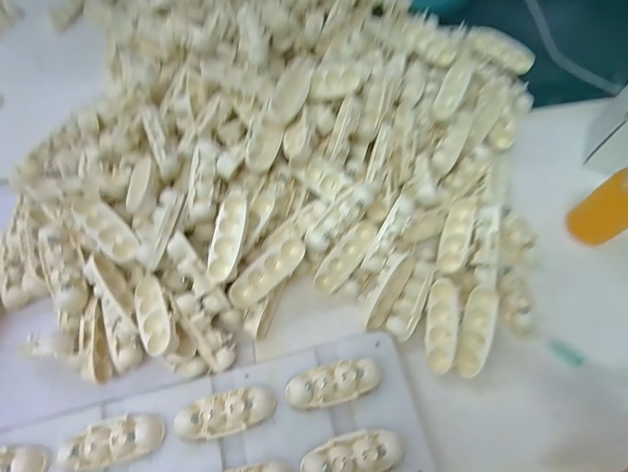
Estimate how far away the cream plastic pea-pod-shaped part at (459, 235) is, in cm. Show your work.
Opposite edges: (464, 198), (448, 274)
Physical size ≈ 6.2 cm
Apparent size = √((464 - 448)² + (274 - 198)²) = 78 px
Focal length ≈ 390 px
Depth = focal length · physical size / apparent size = 390 · 6.2 / 78 = 31.0 cm
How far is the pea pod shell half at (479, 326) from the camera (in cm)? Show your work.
Opposite edges: (486, 287), (467, 378)
Physical size ≈ 6.6 cm
Apparent size = √((486 - 467)² + (378 - 287)²) = 93 px
Depth = focal length · physical size / apparent size = 390 · 6.6 / 93 = 27.7 cm
